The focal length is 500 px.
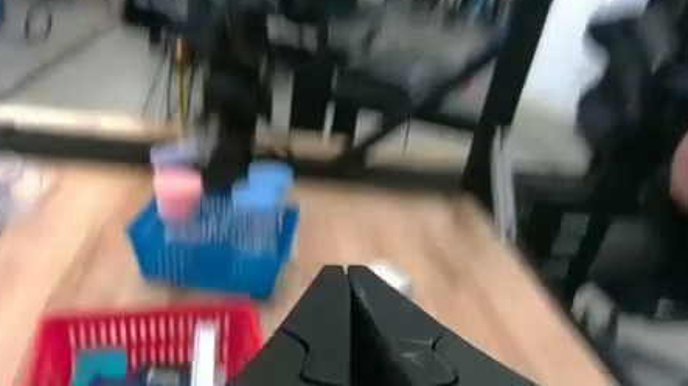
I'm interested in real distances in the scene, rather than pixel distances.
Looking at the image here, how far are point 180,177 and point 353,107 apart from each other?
58.2cm

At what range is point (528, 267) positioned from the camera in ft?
2.02

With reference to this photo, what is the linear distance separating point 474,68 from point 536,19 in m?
0.09

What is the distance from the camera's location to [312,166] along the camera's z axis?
71.5 centimetres

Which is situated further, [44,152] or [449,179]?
[449,179]

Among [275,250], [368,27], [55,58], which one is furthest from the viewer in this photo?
[55,58]

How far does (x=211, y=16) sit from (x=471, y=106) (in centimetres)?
66.5

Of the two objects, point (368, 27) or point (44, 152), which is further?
point (368, 27)

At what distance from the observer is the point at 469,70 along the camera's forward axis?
2.251 ft

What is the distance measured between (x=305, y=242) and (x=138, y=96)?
9.523 feet

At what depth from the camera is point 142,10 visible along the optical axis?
43.1 cm

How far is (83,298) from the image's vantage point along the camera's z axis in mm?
430

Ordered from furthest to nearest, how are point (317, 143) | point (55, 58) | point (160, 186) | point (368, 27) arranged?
point (55, 58) > point (368, 27) > point (317, 143) > point (160, 186)

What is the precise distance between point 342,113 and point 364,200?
359 mm

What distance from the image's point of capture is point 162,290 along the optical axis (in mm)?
458

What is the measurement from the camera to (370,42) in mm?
1130

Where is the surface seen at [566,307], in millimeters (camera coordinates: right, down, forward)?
(236, 123, 553)

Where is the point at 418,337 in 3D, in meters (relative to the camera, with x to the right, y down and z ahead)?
(0.011, 0.021, 0.073)

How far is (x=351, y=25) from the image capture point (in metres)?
1.14

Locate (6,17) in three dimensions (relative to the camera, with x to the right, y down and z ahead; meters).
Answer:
(-2.822, -1.473, 3.980)

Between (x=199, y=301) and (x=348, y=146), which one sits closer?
(x=199, y=301)

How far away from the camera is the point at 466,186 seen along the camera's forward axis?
0.76 meters
